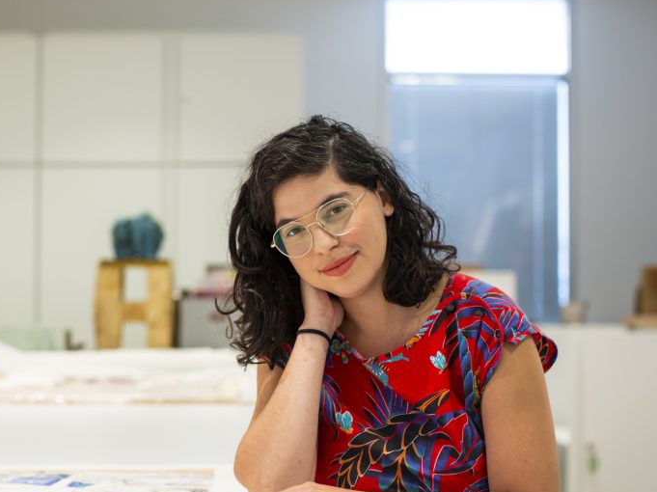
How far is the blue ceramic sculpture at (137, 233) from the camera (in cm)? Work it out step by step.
Endpoints: (111, 236), (164, 236)
True span ≈ 24.0 cm
Span in the image = 164 - 111 = 53 px
Focal length ≈ 860 px
Depth = focal length * true span / span in the image = 860 * 24.0 / 53 = 389.4 cm
